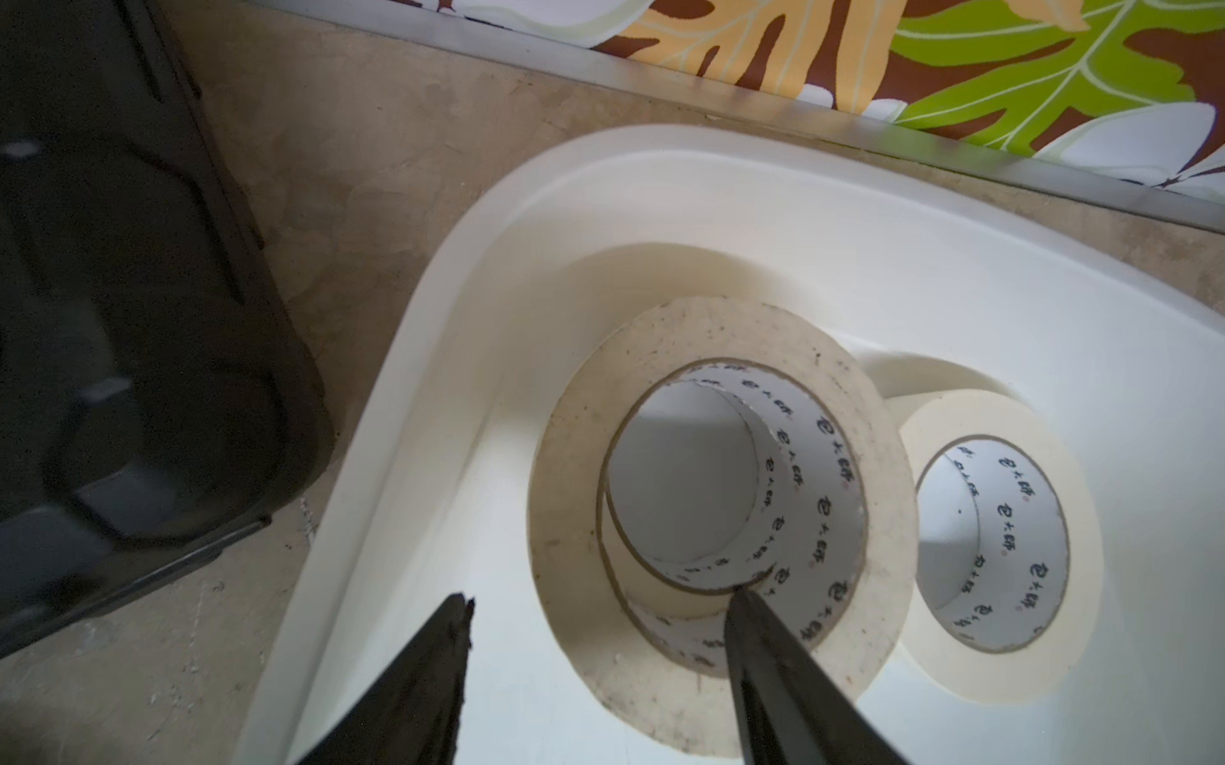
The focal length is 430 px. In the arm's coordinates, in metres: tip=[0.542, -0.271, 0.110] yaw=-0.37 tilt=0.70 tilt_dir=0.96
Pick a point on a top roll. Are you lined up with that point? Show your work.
Top roll: pixel (723, 332)
Going straight down, the gripper lands at: (598, 599)
Offset right in the image ≈ 0.037 m
Offset up in the image ≈ 0.068 m
Image right, in the arm's axes = (cos(yaw), sin(yaw)) = (cos(-0.37), sin(-0.37)) = (0.932, -0.362)
Image up, in the arm's axes = (-sin(yaw), cos(yaw)) = (0.362, 0.932)
Move = offset right × image right + offset up × image up = 0.037 × (0.932, -0.362) + 0.068 × (0.362, 0.932) = (0.059, 0.050) m
Goal = tip + move = (0.542, -0.271) + (0.059, 0.050) = (0.601, -0.221) m
Distance to move = √(0.059² + 0.050²) = 0.077 m
Lined up (within 0.02 m)? 0.077 ≥ 0.02, so no
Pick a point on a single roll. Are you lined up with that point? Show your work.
Single roll: pixel (975, 413)
Going straight down, the gripper lands at: (598, 599)
Offset right in the image ≈ 0.168 m
Offset up in the image ≈ 0.051 m
Image right, in the arm's axes = (cos(yaw), sin(yaw)) = (cos(-0.37), sin(-0.37)) = (0.932, -0.362)
Image up, in the arm's axes = (-sin(yaw), cos(yaw)) = (0.362, 0.932)
Move = offset right × image right + offset up × image up = 0.168 × (0.932, -0.362) + 0.051 × (0.362, 0.932) = (0.175, -0.013) m
Goal = tip + move = (0.542, -0.271) + (0.175, -0.013) = (0.717, -0.284) m
Distance to move = √(0.175² + (-0.013)²) = 0.175 m
Lined up (within 0.02 m)? 0.175 ≥ 0.02, so no
